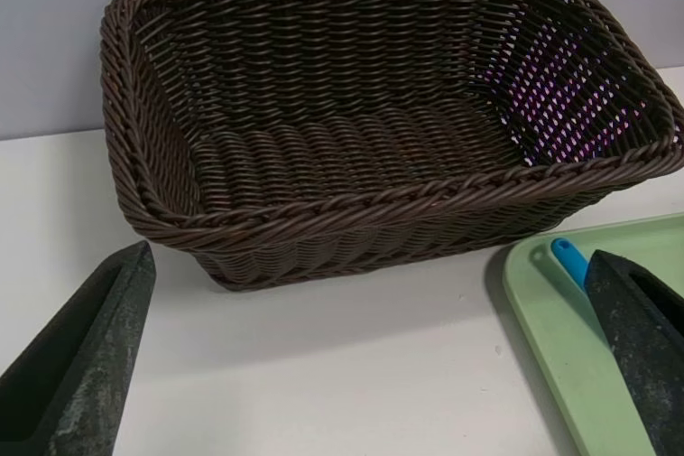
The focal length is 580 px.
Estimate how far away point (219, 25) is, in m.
0.369
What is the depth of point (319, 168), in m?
0.401
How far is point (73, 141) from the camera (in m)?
0.427
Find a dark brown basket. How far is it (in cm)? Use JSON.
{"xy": [371, 115], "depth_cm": 43.2}
